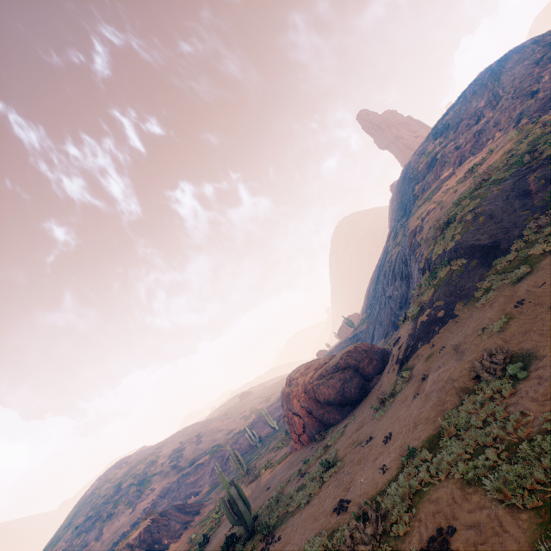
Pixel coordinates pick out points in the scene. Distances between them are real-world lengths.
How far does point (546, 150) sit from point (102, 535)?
7981cm

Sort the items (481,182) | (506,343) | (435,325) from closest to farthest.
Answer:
(506,343), (435,325), (481,182)

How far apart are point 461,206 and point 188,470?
63986 millimetres

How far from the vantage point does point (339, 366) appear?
20578mm

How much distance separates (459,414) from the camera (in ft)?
28.2

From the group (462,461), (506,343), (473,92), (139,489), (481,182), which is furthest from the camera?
(139,489)

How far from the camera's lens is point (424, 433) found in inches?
360

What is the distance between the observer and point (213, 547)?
16281mm

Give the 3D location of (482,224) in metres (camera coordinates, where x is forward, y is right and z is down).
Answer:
(17.50, 13.15, -3.25)

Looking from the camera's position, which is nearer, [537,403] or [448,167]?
[537,403]

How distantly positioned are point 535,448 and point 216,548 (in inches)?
706

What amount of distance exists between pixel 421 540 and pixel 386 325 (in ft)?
128

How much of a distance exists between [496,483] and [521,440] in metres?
1.67

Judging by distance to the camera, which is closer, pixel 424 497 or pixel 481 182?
pixel 424 497

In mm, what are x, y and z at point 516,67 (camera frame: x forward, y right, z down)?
(40312, 35210, -30423)

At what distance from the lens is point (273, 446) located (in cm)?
3581

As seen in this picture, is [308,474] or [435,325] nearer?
[308,474]

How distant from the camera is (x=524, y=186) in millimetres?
16891

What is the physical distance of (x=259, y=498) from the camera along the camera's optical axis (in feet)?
58.8

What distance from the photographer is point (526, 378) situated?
7555 mm

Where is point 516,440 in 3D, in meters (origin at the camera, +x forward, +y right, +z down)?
(5.94, 5.19, 3.56)

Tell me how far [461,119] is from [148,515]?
2815 inches

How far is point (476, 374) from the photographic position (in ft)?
29.6
